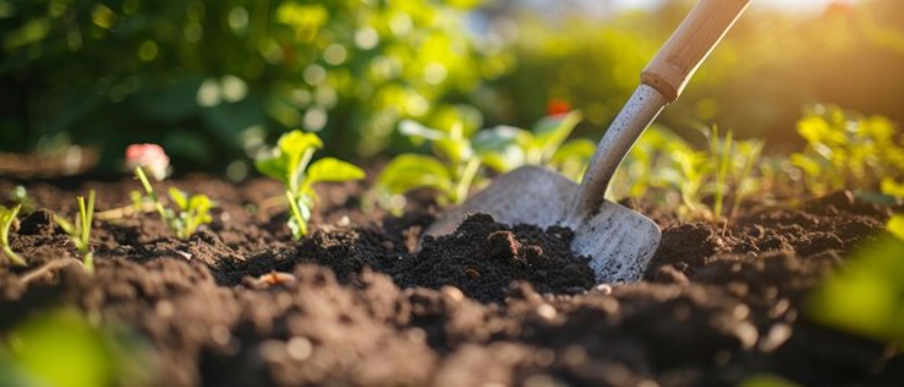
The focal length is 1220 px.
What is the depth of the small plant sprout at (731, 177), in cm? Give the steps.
Endpoints: (728, 130), (728, 218)
Actual size ≈ 6.4 cm
Size in the image = 218 - 130 = 88 px
Distance from the camera = focal length × actual size / size in the image = 1220 × 6.4 / 88 = 88.7 cm
